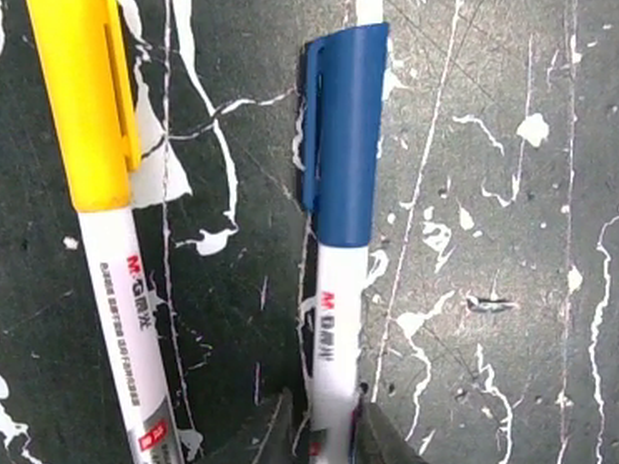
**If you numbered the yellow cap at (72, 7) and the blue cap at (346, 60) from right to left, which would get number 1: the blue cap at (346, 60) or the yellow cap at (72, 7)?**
The blue cap

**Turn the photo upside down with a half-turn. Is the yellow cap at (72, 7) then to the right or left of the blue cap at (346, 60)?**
Right

